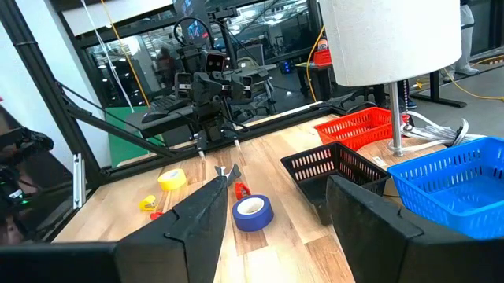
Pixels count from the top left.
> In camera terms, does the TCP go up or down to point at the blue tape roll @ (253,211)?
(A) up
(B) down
(B) down
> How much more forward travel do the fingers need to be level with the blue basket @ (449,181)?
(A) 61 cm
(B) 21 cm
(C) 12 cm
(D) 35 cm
(B) 21 cm
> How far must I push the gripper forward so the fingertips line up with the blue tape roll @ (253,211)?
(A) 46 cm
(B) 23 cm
(B) 23 cm
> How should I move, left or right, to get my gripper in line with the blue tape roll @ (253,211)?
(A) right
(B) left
(B) left
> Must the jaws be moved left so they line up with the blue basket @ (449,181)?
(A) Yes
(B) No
(B) No
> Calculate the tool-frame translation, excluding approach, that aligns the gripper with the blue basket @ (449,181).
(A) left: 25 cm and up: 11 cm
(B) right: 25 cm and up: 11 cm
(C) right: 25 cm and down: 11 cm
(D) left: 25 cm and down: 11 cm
(C) right: 25 cm and down: 11 cm
